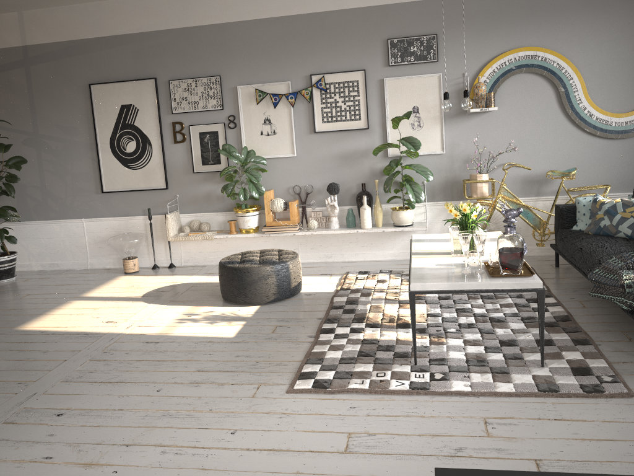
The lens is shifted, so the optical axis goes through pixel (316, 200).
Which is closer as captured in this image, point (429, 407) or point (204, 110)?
point (429, 407)

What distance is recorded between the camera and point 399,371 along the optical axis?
308 centimetres

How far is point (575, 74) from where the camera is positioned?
5.26m

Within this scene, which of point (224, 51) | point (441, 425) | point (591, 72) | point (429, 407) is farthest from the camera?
point (224, 51)

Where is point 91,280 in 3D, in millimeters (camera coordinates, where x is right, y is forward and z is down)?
(-2423, 5881, 857)

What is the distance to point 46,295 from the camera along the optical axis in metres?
5.41

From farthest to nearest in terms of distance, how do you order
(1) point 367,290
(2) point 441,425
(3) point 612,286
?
(1) point 367,290 > (3) point 612,286 > (2) point 441,425

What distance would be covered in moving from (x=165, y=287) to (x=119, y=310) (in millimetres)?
684

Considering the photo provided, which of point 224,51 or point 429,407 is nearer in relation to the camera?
point 429,407

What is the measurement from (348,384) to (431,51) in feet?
12.0

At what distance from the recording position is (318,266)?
18.9 ft

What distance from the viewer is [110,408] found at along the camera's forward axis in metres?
2.96

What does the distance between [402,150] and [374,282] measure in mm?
1491

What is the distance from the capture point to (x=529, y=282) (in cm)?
299

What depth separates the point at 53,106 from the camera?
6304 millimetres

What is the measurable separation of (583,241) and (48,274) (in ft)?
18.3

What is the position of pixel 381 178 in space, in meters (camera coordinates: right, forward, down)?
(0.67, 5.76, -0.23)

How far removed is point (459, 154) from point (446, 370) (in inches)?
118

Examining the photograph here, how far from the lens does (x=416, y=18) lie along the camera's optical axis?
18.0 feet

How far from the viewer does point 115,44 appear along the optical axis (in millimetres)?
6074

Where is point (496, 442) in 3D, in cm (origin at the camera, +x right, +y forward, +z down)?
(78, 239, 105)

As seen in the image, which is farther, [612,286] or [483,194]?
[483,194]

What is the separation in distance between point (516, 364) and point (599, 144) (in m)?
3.15
